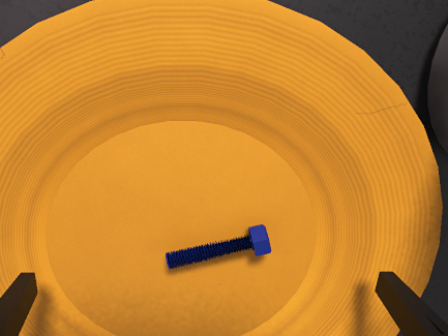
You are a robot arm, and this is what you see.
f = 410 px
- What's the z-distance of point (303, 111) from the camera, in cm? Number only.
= 11.7
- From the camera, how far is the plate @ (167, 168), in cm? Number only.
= 12.6
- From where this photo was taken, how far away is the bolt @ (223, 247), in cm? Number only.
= 13.3
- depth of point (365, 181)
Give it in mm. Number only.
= 127
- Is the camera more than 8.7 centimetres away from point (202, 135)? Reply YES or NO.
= YES
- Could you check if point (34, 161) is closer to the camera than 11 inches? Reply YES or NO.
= YES
